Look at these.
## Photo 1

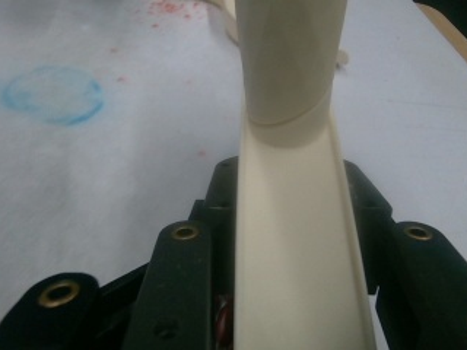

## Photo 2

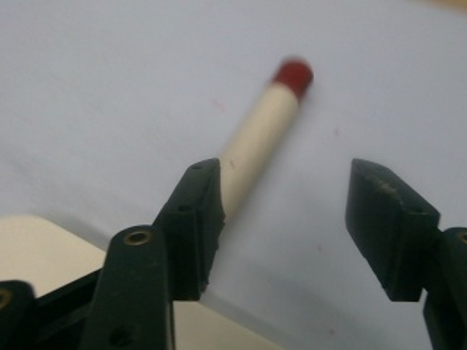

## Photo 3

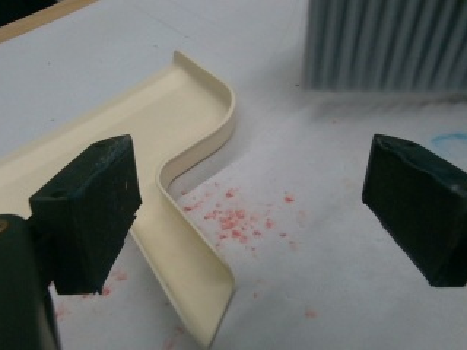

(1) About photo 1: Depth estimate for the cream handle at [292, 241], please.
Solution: About 75 mm
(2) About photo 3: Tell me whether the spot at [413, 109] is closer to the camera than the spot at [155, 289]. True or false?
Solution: False
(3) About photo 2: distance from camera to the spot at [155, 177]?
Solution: About 172 mm
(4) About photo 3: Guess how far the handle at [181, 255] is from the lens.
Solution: About 158 mm
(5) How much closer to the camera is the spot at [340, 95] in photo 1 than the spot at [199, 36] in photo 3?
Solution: 43 mm
